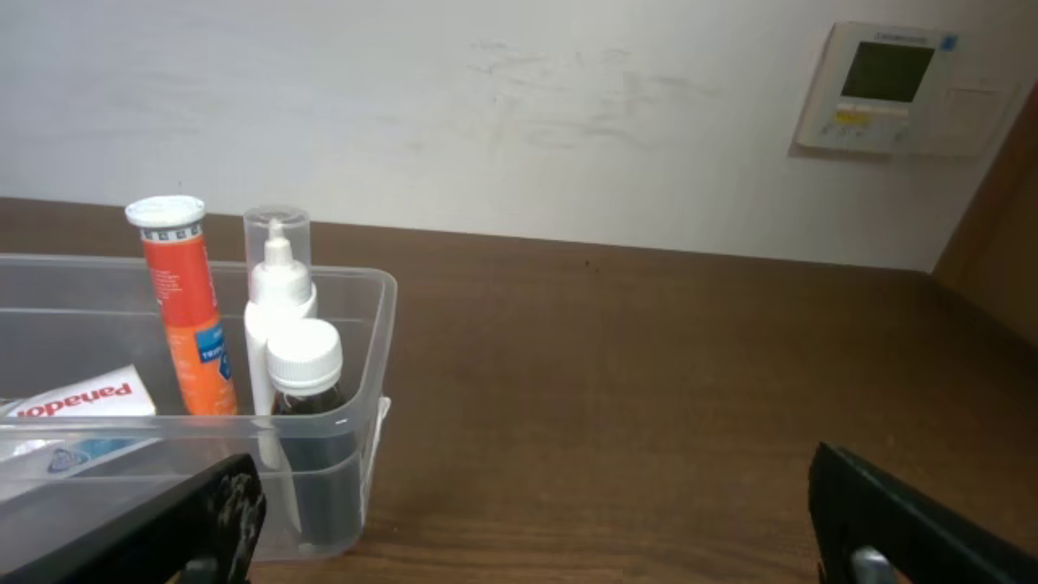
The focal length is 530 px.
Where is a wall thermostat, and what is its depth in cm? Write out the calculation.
Position in the image: (884, 70)
Endpoints: (813, 83), (942, 95)
Size in the image = sqrt((942 - 813)^2 + (95 - 83)^2) = 130 px
Actual size: about 14.0 cm
Distance = focal length * actual size / size in the image = 530 * 14.0 / 130 = 57.1 cm
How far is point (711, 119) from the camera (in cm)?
56.0
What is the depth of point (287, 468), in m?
0.209
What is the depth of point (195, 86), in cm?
54.2
